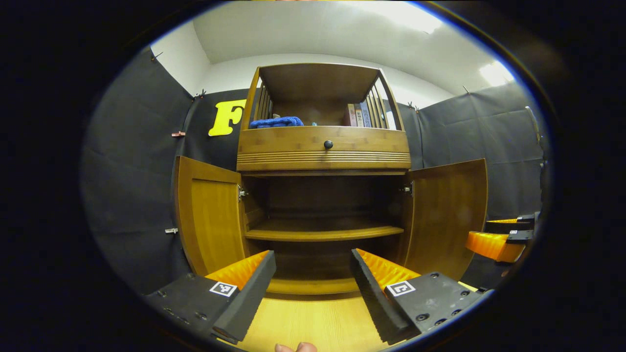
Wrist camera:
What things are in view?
In view are a wooden cabinet with open doors, a blue cloth-like item, some books or similar upright items, a yellow letter, dark wall coverings, and black and orange gripper fingers.
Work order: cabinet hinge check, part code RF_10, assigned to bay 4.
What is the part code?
The part code is RF_10.
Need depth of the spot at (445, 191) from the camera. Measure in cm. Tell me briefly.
That's 28.1 cm.
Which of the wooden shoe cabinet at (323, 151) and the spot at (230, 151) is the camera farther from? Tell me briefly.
The spot at (230, 151), it's more distant.
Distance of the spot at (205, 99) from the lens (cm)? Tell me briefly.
It's about 87.5 cm away.
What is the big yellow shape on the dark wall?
It is a letter F.
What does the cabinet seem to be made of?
The cabinet seems to be made of wood.
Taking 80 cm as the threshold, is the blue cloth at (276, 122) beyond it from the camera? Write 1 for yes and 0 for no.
0
